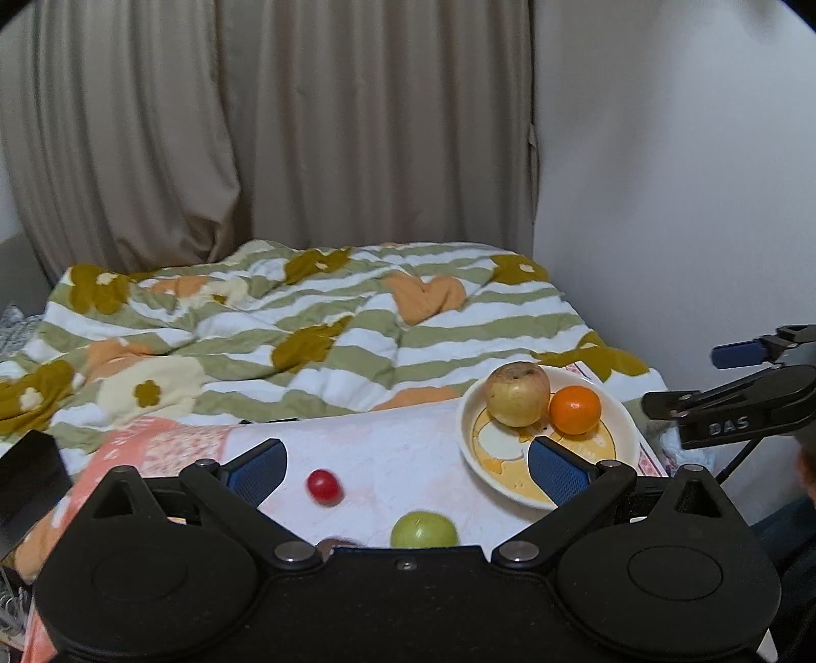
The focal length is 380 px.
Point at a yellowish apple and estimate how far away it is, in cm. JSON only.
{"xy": [518, 392], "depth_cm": 37.1}
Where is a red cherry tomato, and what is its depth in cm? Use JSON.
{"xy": [322, 486], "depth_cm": 33.0}
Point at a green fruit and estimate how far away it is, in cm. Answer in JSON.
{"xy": [424, 531], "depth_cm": 26.8}
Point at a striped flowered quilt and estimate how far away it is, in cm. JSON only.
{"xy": [316, 326], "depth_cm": 90.6}
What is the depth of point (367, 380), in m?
0.723
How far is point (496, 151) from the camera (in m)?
1.296
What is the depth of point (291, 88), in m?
1.049
